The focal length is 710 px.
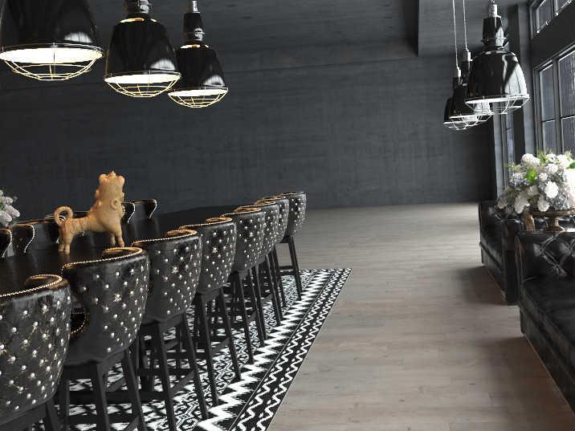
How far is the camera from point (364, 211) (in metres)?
17.4

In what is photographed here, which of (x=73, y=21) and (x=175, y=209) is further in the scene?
(x=175, y=209)

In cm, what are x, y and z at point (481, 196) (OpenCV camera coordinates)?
(505, -50, 1831)

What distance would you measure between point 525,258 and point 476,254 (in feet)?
14.6

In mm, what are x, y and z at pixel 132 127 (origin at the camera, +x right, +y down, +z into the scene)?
(-4260, -2448, 19839)

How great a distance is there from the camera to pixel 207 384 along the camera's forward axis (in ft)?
15.7

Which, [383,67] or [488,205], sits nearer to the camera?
[488,205]

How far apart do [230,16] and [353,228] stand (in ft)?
16.1

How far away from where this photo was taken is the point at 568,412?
382 cm

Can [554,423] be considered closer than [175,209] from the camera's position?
Yes

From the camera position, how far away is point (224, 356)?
17.8 ft

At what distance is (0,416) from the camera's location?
2.36 meters

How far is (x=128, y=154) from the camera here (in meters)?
19.9

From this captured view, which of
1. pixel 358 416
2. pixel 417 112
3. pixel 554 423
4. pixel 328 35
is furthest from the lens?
pixel 417 112

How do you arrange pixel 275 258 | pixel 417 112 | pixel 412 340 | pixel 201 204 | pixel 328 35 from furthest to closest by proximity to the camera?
pixel 201 204 > pixel 417 112 > pixel 328 35 > pixel 275 258 > pixel 412 340

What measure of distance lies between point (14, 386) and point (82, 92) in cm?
1872

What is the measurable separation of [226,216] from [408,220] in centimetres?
996

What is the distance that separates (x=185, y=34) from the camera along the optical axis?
23.3 ft

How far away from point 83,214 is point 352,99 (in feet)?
42.9

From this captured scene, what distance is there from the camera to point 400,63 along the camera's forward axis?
1837cm

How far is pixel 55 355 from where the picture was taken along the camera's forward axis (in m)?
2.48

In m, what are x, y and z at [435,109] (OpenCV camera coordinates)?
(3.87, -2.77, 18.31)

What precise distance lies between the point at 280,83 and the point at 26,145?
748cm
